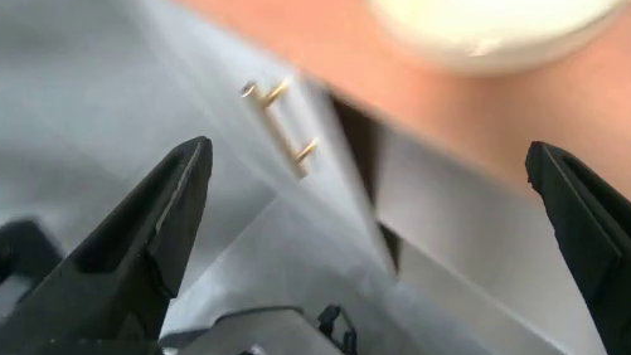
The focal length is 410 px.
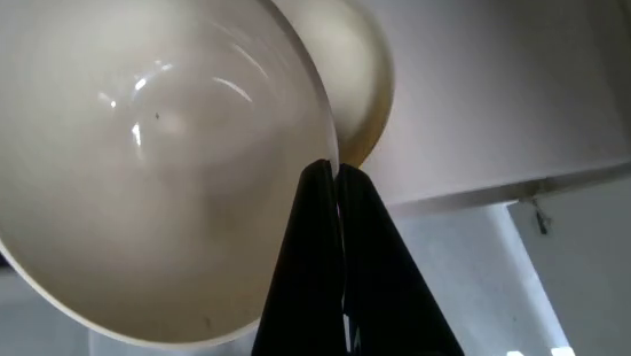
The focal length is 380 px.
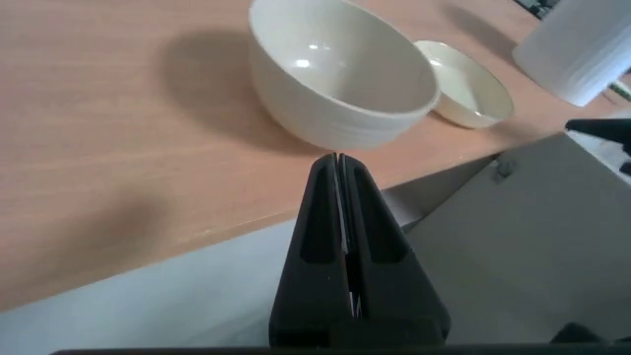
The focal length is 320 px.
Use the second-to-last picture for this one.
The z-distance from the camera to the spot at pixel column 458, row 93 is 23.6 centimetres.
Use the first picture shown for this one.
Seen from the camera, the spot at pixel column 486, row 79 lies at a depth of 19.9 centimetres.
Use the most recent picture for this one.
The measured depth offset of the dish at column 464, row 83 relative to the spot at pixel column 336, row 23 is 14.2 centimetres.
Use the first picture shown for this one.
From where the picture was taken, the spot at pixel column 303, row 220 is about 106.7 centimetres away.
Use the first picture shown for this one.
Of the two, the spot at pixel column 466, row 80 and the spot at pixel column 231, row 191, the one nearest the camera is the spot at pixel column 466, row 80.
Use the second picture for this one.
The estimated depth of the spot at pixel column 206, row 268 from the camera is 18.5 centimetres.
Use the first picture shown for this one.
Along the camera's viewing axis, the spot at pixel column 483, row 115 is 19.2 centimetres out.
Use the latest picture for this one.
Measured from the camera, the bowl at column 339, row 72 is 29.9 centimetres away.
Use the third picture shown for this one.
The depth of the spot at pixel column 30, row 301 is 14.5 centimetres.
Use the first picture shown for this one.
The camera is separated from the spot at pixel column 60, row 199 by 74.5 centimetres.
